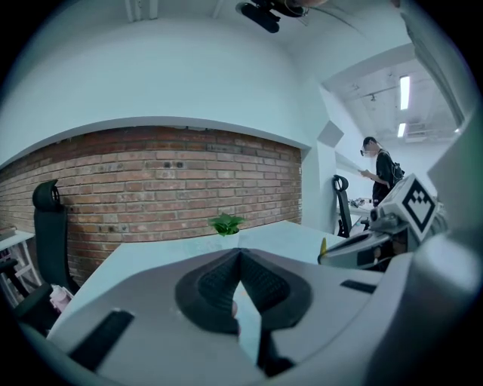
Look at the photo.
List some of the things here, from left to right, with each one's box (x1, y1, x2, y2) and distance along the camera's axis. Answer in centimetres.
- green potted plant: [209, 213, 245, 237], 51.5 cm
- black office chair: [333, 175, 352, 238], 95.9 cm

